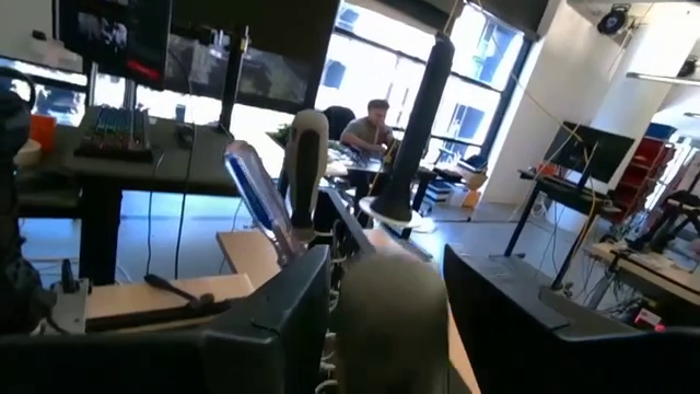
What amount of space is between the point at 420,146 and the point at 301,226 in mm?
1800

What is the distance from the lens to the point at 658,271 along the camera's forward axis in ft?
8.441

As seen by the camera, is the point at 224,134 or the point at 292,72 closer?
the point at 224,134

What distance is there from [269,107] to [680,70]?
5.001 meters

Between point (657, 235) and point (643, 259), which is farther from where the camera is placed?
point (657, 235)

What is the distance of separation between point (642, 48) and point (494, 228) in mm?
3117

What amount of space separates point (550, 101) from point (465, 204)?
1954 mm

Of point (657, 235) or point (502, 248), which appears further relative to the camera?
point (502, 248)

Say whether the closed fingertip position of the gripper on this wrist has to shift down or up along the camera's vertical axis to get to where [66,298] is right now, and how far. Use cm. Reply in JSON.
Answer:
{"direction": "down", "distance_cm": 16.5}

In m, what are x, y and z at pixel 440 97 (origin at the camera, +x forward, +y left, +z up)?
(1.930, -0.460, 0.546)

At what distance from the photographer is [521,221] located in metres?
3.470

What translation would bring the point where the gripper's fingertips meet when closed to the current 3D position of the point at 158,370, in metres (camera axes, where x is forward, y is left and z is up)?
(-0.074, 0.031, 0.001)

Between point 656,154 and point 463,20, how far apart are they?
10.081 ft

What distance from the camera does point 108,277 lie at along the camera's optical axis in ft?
2.956

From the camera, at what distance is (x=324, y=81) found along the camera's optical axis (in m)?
3.666

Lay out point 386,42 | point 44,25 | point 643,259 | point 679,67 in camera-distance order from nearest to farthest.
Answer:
point 44,25 → point 643,259 → point 386,42 → point 679,67

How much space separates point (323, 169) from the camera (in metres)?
0.263

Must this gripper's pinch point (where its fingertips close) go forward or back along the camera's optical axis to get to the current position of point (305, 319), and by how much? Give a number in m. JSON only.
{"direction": "back", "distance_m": 0.035}

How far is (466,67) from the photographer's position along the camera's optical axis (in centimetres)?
458.4

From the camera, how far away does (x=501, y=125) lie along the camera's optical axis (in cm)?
508.7

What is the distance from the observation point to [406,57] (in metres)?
3.963

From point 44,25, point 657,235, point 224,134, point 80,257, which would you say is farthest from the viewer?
point 657,235

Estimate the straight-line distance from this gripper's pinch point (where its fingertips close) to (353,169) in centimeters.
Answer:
234.7

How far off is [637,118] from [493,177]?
1973mm

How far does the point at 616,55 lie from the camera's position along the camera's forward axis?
5090 millimetres

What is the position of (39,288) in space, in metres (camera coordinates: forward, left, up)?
(0.518, 0.468, -0.134)

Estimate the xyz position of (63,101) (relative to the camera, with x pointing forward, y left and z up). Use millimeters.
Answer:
(2205, 1841, 609)
